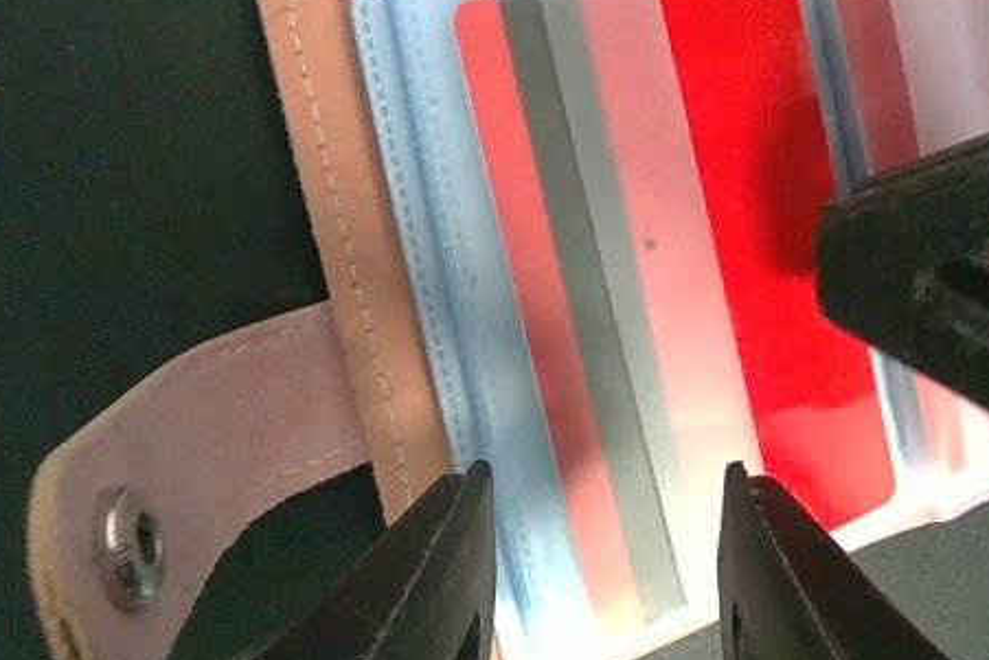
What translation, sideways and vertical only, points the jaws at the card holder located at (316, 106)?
left: 4.0 cm; up: 3.6 cm
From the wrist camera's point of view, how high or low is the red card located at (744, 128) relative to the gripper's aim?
up: 2.8 cm
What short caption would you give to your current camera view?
Gripper over an open card holder
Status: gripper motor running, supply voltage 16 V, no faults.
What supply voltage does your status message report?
The status message reports a supply voltage of 16 V.
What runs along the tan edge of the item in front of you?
A line of light dashed stitching runs along the tan edge.
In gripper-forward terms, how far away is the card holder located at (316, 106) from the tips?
approximately 3.7 cm
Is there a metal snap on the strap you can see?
Yes, there is.
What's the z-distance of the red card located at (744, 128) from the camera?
approximately 13.0 cm
